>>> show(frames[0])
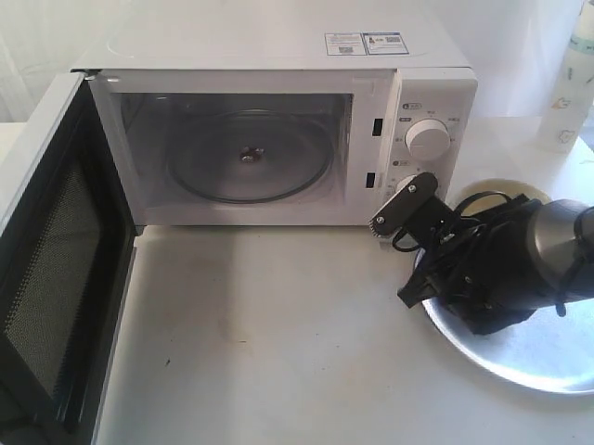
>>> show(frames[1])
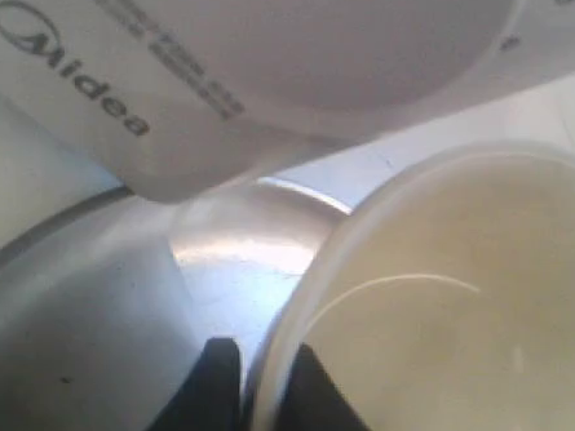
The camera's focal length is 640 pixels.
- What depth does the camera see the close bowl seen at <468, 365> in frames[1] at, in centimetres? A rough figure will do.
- 17 centimetres
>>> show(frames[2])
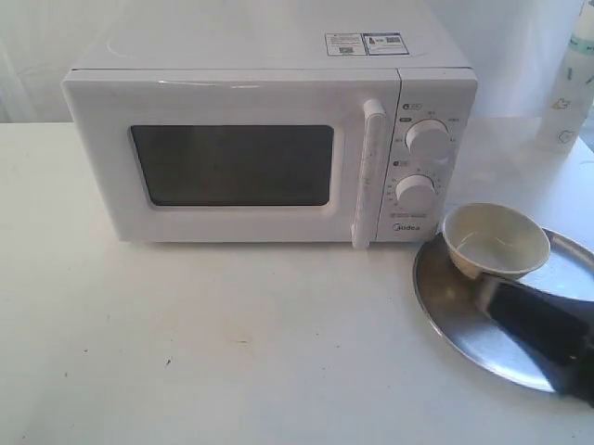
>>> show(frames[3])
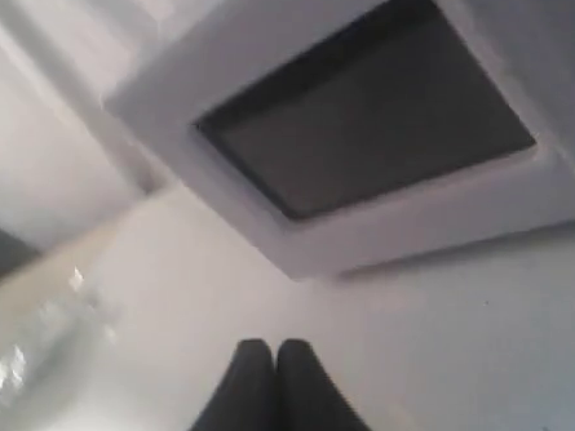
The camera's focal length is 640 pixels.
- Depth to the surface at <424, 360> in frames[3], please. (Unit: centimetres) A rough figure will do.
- 44 centimetres
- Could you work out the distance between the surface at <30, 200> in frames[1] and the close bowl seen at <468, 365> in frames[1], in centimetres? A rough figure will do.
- 12 centimetres
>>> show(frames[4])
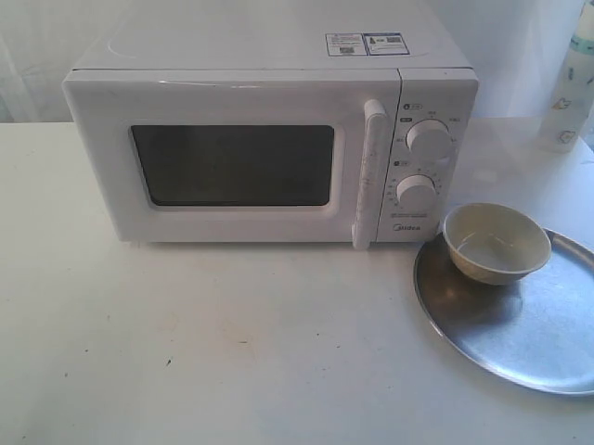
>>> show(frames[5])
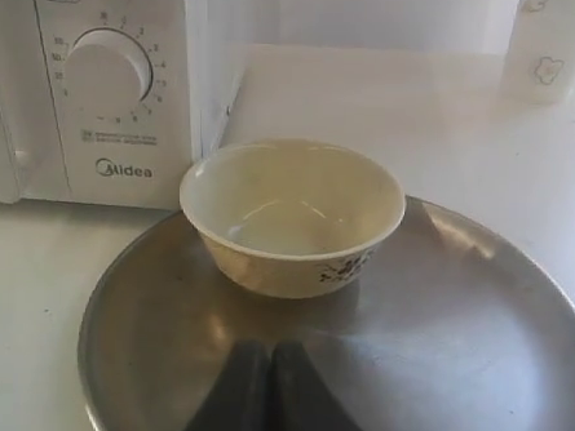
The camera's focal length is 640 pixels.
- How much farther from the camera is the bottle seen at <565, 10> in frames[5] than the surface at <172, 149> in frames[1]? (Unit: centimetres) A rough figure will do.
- 43 centimetres
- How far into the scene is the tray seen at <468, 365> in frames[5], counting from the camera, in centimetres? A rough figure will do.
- 32 centimetres
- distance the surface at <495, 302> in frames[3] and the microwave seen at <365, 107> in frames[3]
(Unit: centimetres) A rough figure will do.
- 16 centimetres
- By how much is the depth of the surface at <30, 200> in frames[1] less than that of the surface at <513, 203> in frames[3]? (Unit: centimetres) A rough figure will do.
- 26 centimetres
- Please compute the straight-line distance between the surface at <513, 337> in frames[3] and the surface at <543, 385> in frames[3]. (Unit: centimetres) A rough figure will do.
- 4 centimetres
